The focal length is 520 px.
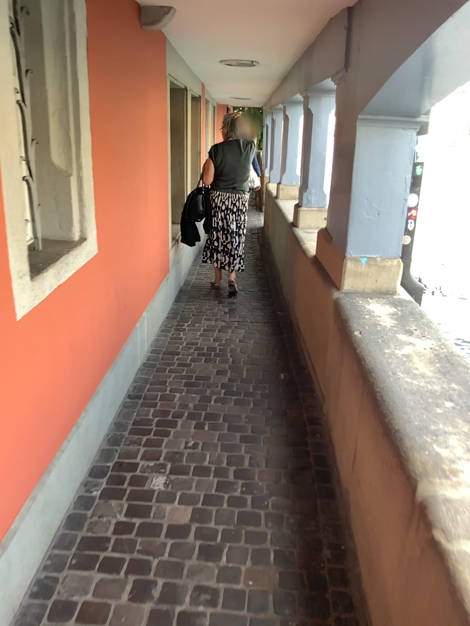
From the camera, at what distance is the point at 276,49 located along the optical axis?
4.07 m

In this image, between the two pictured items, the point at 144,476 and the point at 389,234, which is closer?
the point at 144,476

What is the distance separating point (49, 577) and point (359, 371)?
132cm

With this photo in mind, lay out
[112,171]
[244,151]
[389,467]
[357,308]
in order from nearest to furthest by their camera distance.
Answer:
[389,467] → [357,308] → [112,171] → [244,151]

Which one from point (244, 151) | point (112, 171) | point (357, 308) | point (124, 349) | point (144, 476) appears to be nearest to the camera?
point (144, 476)

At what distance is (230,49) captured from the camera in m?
4.13

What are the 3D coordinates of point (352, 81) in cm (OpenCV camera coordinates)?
(56, -106, 245)

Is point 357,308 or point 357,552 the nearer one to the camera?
point 357,552

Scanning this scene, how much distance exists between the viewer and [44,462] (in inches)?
71.6

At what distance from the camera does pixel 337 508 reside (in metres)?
2.07

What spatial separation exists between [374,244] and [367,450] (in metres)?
1.26

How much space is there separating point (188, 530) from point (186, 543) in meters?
0.06

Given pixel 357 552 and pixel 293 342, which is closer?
pixel 357 552

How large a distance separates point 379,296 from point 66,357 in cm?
155

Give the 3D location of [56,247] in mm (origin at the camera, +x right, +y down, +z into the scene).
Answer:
(-667, -222, 1949)

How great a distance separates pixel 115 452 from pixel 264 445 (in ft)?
2.35

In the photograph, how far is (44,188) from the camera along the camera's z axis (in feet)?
6.68

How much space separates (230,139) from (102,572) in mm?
3794

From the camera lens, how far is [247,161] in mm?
4711

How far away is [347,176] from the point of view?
255 centimetres

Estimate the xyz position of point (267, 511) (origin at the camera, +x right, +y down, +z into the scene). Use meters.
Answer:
(0.13, 0.83, 2.10)

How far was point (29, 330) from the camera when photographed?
1.65 m

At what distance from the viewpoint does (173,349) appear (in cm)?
362
